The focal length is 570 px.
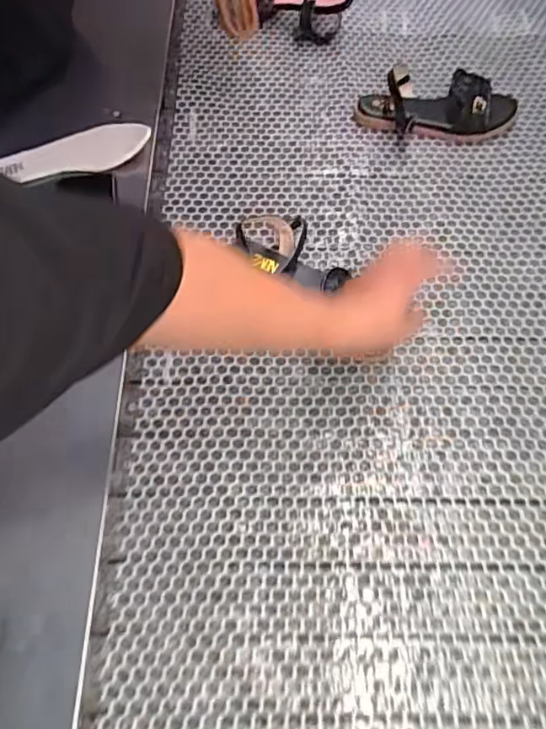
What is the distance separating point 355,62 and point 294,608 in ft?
2.703

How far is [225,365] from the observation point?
66.7 cm

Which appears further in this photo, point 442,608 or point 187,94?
point 187,94

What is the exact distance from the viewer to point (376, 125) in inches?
33.36

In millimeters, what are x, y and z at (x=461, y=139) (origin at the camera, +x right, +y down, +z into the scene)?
(272, -324, 825)

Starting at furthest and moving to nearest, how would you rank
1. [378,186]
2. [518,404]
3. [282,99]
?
[282,99], [378,186], [518,404]

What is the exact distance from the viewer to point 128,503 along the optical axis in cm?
59.8

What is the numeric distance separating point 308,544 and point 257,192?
0.480m

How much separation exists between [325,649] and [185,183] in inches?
24.17

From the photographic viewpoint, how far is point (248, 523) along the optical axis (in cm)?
58.5

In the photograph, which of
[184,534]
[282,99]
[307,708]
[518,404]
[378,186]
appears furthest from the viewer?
[282,99]

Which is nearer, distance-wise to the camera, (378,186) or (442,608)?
(442,608)

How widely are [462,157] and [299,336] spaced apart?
18.33 inches

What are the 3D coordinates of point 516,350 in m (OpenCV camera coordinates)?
(0.289, -0.017, 0.680)

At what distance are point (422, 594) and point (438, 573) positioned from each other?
0.027 m

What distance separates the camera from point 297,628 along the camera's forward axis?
54.3cm

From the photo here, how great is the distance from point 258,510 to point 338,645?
0.485 ft

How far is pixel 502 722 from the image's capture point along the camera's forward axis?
1.675ft

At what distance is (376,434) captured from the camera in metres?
0.634

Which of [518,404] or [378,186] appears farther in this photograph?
[378,186]

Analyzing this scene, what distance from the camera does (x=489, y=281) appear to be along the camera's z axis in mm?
727

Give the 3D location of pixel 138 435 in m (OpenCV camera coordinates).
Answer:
(-0.148, 0.078, 0.630)

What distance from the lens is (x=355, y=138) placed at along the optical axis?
0.845 meters
